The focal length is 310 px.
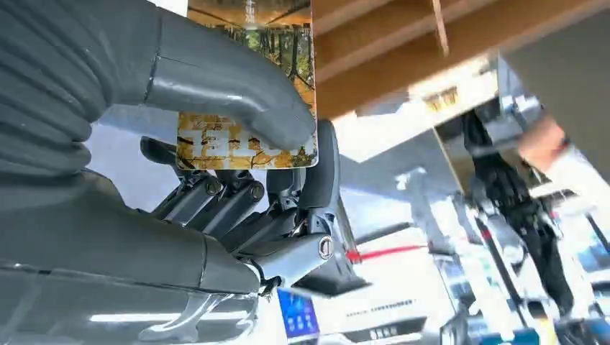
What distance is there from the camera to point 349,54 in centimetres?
20.4

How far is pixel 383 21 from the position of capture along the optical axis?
20.1 centimetres

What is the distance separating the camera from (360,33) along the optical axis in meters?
0.205

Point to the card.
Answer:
[282,44]

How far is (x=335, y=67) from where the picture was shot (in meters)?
0.212

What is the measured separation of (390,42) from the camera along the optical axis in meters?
0.200

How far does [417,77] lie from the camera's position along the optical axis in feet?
0.698

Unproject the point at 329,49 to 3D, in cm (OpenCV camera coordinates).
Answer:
(1.6, -8.6, 21.2)

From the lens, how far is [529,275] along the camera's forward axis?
153.6 cm

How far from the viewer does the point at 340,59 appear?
206 mm
